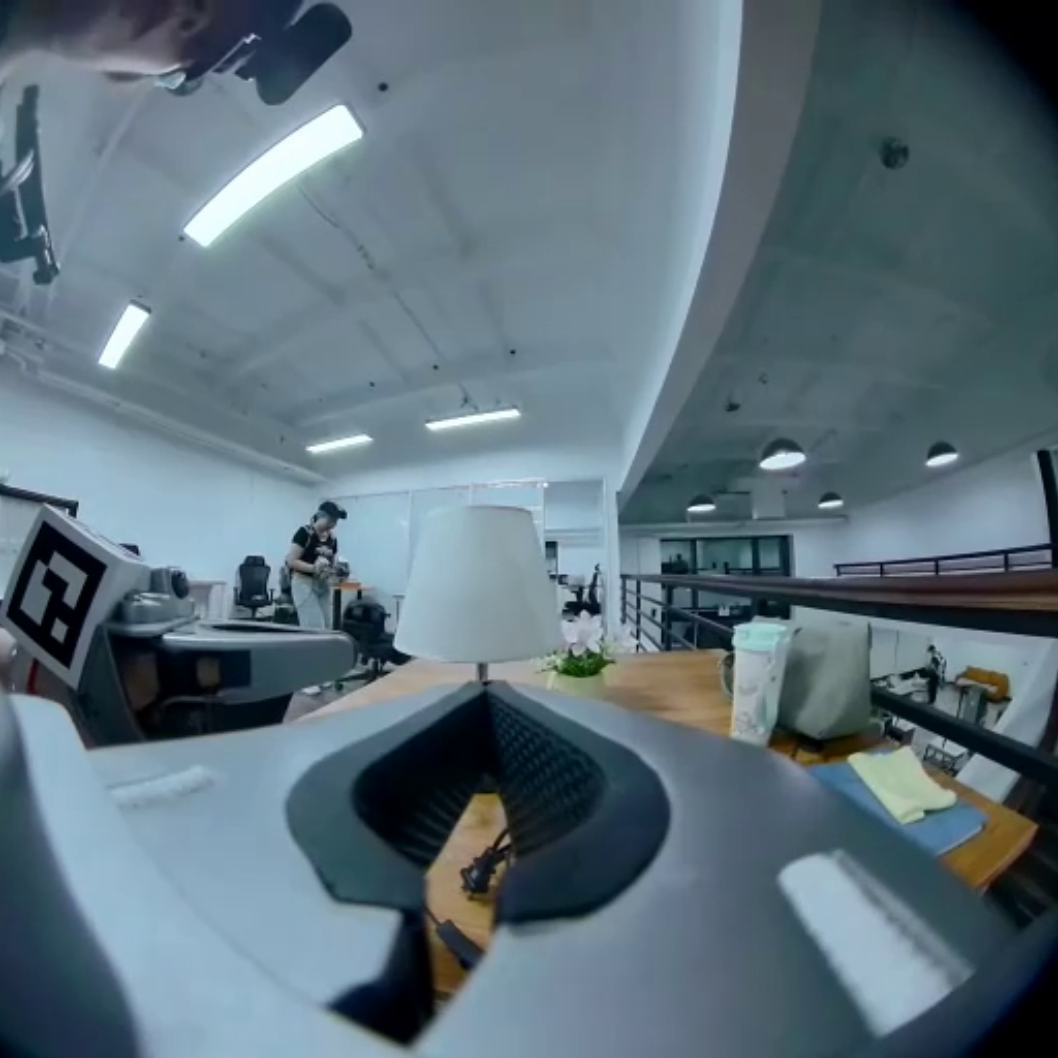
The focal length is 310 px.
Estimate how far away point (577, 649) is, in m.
0.527
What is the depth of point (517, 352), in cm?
341.4
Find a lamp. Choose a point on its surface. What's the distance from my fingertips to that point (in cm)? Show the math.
Where the fingertips would meet: pixel (468, 676), depth ≈ 10.7 cm
Lamp: pixel (476, 583), depth ≈ 31.2 cm
Forward = object depth - fingertip depth = 31.2 - 10.7 = 20.5 cm
Right of the fingertips ≈ -0.5 cm
Down from the fingertips ≈ 0.2 cm
Distance = sqrt(forward^2 + right^2 + down^2) = sqrt(20.5^2 + (-0.5)^2 + 0.2^2) = 20.5 cm
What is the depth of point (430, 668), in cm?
83.1
